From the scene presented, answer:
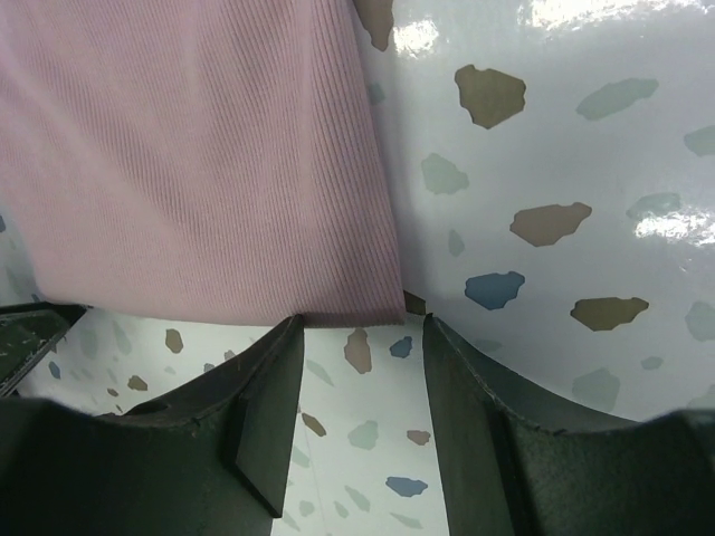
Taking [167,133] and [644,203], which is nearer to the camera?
[644,203]

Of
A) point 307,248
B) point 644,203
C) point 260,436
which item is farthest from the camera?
point 307,248

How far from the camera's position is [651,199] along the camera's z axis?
0.359ft

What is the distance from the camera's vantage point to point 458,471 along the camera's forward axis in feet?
0.315

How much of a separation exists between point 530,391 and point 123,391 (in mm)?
259

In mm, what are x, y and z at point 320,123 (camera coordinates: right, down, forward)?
(-14, -44, 128)

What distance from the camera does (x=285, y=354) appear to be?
4.42 inches

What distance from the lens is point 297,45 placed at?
0.419 ft

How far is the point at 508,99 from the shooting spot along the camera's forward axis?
0.115m

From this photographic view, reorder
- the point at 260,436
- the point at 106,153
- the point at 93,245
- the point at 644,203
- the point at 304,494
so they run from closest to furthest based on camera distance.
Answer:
the point at 260,436, the point at 644,203, the point at 106,153, the point at 93,245, the point at 304,494

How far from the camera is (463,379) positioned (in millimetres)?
93

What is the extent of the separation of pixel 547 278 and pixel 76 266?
20.1 cm

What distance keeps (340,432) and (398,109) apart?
13.6cm

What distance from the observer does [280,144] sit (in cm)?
14.1

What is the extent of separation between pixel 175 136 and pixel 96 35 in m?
0.046

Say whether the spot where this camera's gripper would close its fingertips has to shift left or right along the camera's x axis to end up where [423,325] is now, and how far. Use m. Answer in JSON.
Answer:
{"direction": "right", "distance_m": 0.021}

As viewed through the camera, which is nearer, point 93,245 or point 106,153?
point 106,153

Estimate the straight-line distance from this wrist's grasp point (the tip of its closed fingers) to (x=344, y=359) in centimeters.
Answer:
3.1

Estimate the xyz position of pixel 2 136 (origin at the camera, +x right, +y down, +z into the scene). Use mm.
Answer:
(-164, -62, 196)

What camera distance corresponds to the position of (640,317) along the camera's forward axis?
12.1cm

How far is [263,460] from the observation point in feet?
0.302

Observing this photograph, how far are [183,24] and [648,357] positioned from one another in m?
0.174

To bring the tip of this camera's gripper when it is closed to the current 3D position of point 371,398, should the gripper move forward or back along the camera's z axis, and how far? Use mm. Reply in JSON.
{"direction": "forward", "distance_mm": 28}

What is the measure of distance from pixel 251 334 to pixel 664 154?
0.161 meters

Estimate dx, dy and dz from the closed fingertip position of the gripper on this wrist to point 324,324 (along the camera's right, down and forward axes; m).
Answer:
(-0.014, 0.000, 0.008)

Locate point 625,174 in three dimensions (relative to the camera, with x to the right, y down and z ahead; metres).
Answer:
(0.065, -0.025, 0.110)

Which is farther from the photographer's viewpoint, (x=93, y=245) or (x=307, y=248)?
(x=93, y=245)
